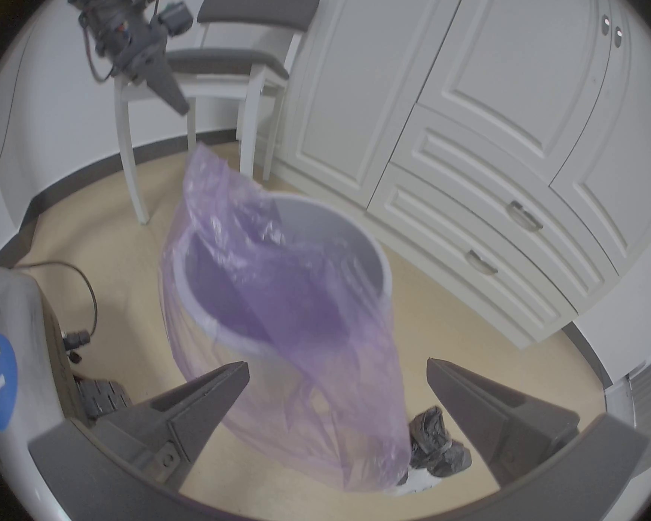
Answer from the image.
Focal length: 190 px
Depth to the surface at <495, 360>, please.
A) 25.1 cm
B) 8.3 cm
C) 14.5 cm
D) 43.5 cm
D)
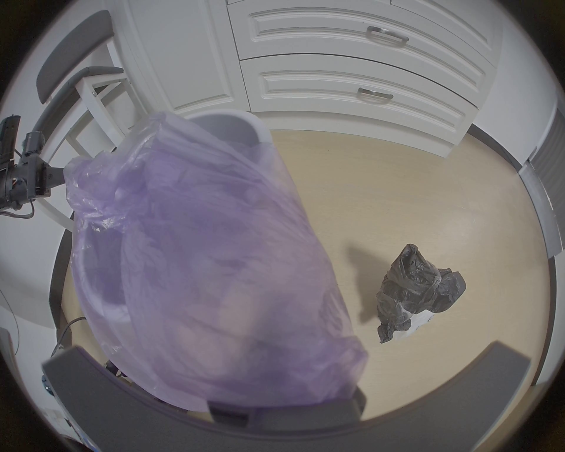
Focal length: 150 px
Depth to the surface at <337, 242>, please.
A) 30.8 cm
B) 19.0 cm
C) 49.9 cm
A)
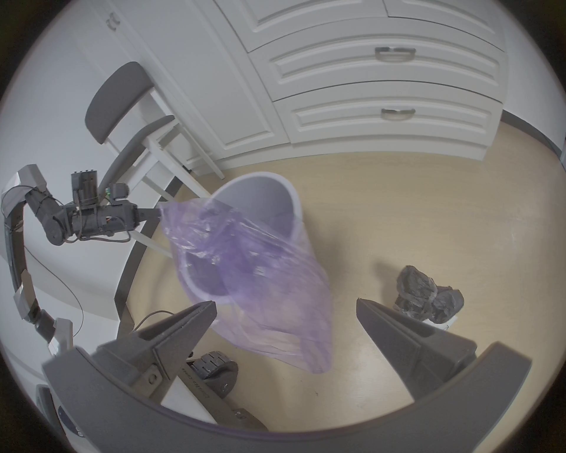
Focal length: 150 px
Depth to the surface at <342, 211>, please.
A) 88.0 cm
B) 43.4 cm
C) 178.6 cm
B)
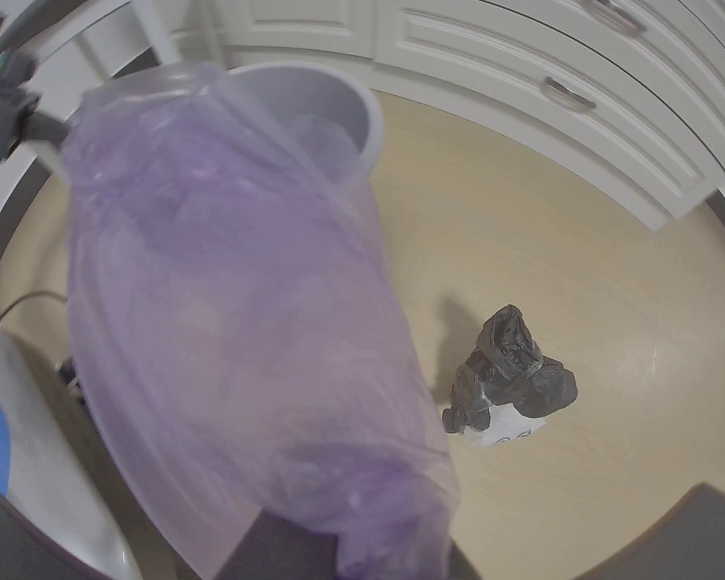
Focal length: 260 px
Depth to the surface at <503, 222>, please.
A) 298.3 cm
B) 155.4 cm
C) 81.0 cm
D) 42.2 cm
D)
